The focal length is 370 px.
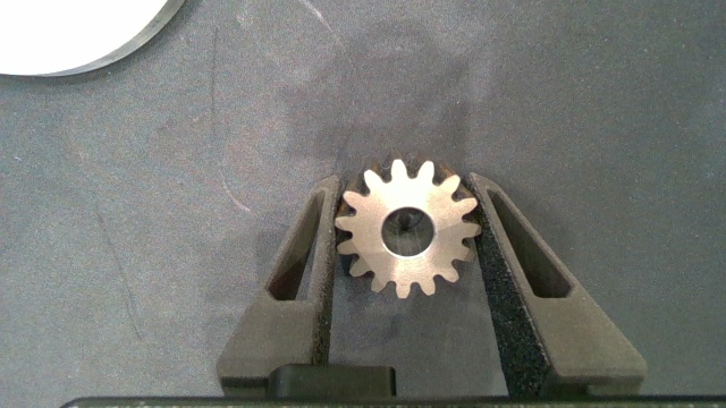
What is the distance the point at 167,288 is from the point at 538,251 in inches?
5.27

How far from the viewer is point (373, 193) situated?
0.11m

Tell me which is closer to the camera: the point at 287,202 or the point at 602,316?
the point at 602,316

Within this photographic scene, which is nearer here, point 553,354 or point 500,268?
point 553,354

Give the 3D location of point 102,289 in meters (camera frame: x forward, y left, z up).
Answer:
(0.145, 0.105, -0.034)

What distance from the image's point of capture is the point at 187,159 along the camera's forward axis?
13.0 cm

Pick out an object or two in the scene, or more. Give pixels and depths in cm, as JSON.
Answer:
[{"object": "gear", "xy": [405, 243], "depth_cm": 11.5}]

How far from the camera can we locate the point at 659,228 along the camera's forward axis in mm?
129

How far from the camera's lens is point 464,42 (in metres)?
0.12

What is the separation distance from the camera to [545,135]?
12.2cm

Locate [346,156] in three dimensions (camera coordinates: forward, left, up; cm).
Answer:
(12.7, 0.7, 1.6)

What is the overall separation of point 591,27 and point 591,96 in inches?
0.82

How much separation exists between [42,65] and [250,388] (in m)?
0.12

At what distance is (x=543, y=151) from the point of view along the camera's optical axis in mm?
124

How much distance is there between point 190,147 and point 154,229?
3.5 cm

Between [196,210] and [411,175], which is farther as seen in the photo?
[196,210]

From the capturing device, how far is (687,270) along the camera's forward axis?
13.3 cm

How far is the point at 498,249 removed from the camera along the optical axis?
0.289 ft
